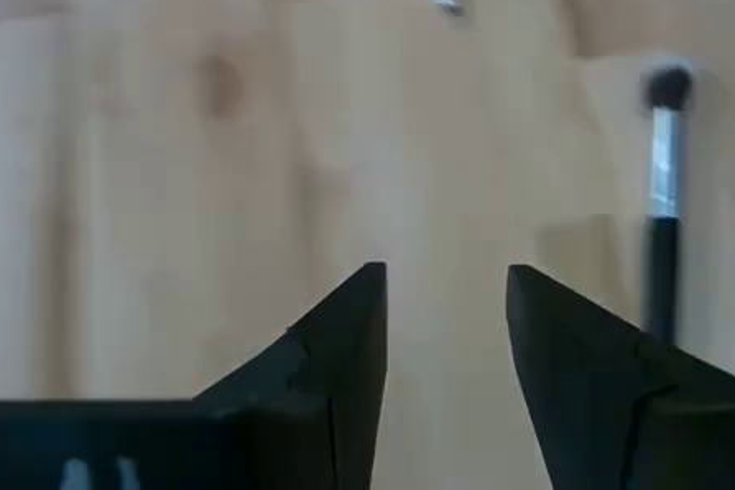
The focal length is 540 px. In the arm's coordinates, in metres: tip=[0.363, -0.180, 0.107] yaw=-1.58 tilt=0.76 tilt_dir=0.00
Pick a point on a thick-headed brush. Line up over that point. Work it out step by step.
Thick-headed brush: at (663, 211)
Spot straight below the gripper: (437, 355)
Error right in the picture ≈ 0.092 m
Error up in the picture ≈ 0.055 m
Picture right, in the arm's axes = (cos(yaw), sin(yaw)) = (cos(-1.58), sin(-1.58)) = (-0.009, -1.000)
Picture up, in the arm's axes = (-sin(yaw), cos(yaw)) = (1.000, -0.009)
Move = error right * picture right + error up * picture up = 0.092 * (-0.009, -1.000) + 0.055 * (1.000, -0.009) = (0.054, -0.092) m
Target = tip + move = (0.363, -0.180) + (0.054, -0.092) = (0.417, -0.272) m
Length of the move = sqrt(0.054^2 + (-0.092)^2) = 0.107 m
Lined up to begin with (within 0.02 m)? 0.107 >= 0.02, so no
